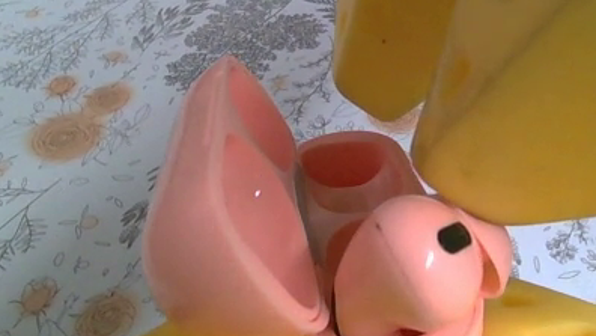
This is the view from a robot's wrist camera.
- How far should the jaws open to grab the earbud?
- 1.4 cm
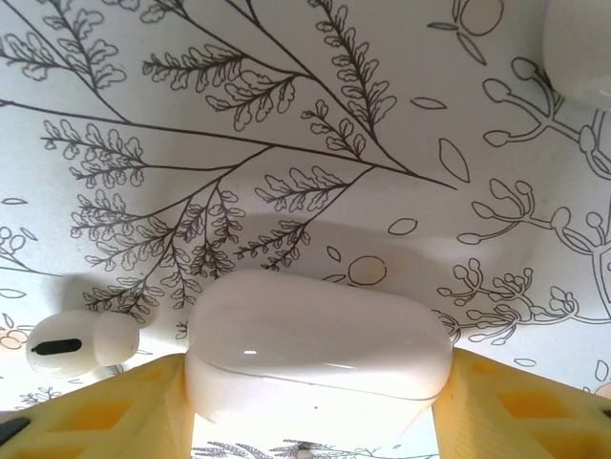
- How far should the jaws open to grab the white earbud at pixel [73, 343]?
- 1.4 cm
